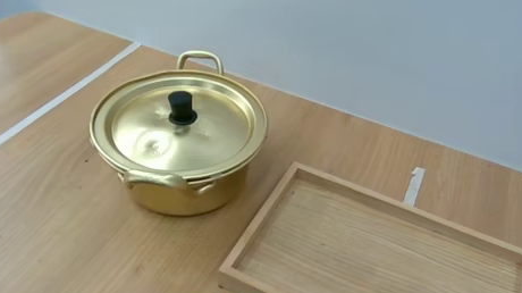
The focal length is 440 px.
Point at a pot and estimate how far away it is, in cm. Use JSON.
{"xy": [182, 133], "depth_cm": 41.4}
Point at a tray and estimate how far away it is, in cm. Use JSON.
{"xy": [406, 286], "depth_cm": 39.8}
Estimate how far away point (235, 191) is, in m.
0.454
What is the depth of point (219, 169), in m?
0.388
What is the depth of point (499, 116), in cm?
50.2
